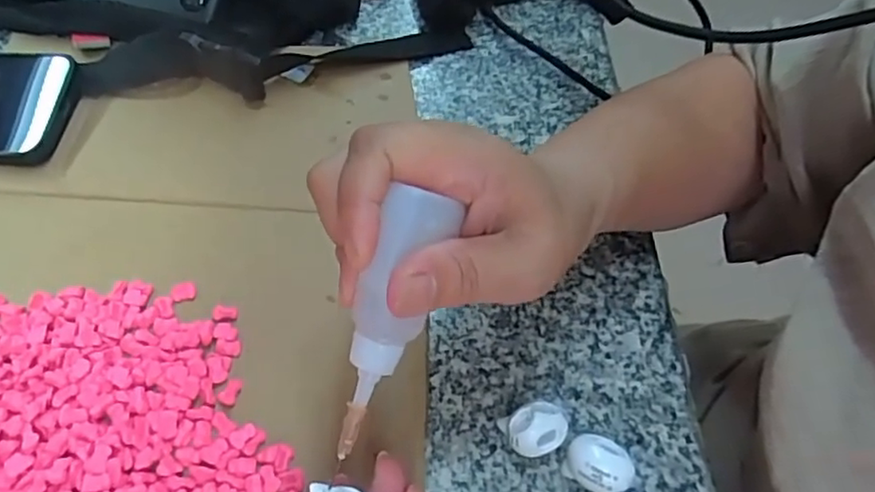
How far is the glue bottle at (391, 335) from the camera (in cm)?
20.5
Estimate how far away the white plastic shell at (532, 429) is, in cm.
26.9
